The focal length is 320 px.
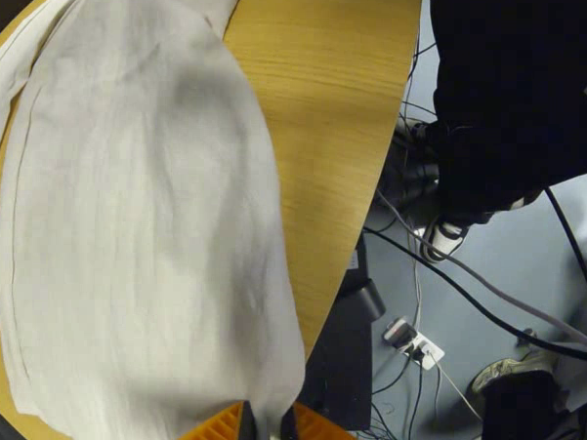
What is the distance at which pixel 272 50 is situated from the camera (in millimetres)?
131

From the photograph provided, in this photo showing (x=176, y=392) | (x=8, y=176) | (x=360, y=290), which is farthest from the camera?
(x=360, y=290)

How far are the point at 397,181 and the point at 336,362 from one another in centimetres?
54.3

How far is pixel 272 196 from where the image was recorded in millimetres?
123

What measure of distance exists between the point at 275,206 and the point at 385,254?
652mm

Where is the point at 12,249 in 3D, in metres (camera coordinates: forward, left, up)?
(0.150, 0.193, -0.013)

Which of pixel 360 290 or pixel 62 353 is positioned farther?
pixel 360 290

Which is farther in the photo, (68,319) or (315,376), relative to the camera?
(315,376)

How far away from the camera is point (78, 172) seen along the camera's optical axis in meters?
0.143

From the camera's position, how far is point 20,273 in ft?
0.477

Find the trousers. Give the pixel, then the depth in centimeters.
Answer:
(130, 202), 13.5 centimeters

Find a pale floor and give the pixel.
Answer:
(579, 271)

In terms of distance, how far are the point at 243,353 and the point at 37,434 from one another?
28.5 centimetres

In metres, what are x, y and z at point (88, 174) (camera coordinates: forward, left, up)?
(0.142, 0.109, 0.033)

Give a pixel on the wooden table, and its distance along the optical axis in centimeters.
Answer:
(324, 104), 12.6 centimeters

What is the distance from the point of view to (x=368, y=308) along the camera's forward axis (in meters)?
0.360

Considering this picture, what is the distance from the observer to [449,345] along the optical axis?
66.7 centimetres

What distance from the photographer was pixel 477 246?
0.697 meters

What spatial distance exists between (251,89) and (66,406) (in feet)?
0.798

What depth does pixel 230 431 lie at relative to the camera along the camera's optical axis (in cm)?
9.4
